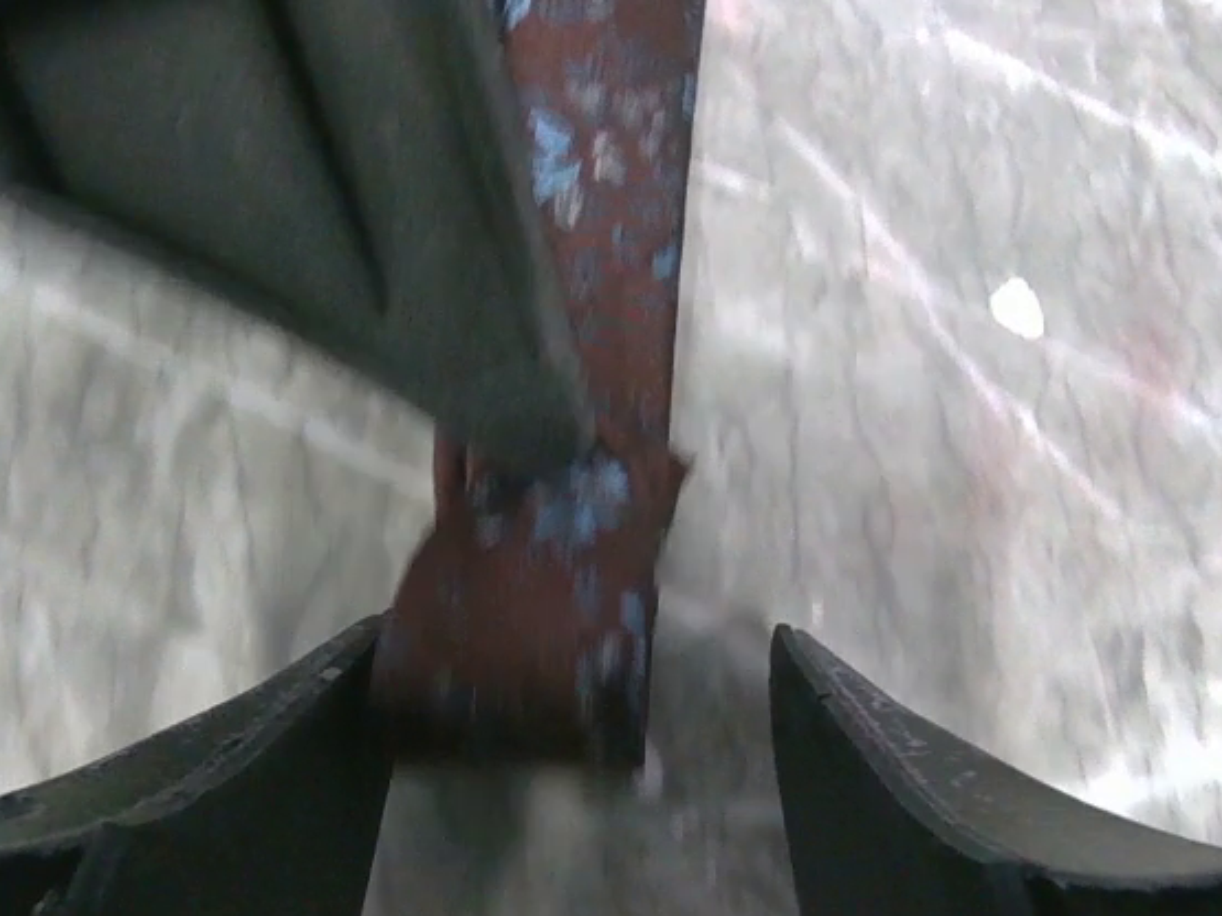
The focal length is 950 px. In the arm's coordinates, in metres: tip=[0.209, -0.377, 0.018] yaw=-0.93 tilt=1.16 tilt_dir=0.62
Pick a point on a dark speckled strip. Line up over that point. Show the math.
Dark speckled strip: at (514, 655)
Spot straight below the gripper: (586, 645)
Error right in the image: about -0.009 m
Error up in the image: about -0.004 m
Image right, in the arm's axes = (cos(yaw), sin(yaw)) = (cos(-0.93), sin(-0.93)) = (0.598, -0.802)
Image up, in the arm's axes = (-sin(yaw), cos(yaw)) = (0.802, 0.598)
Move = error right * image right + error up * image up = -0.009 * (0.598, -0.802) + (-0.004) * (0.802, 0.598) = (-0.009, 0.005) m
New position = tip + move = (0.209, -0.377) + (-0.009, 0.005) = (0.200, -0.372) m
Length of the move = sqrt((-0.009)^2 + 0.005^2) = 0.010 m
Lined up before the move (within 0.02 m)? 0.010 < 0.02, so yes
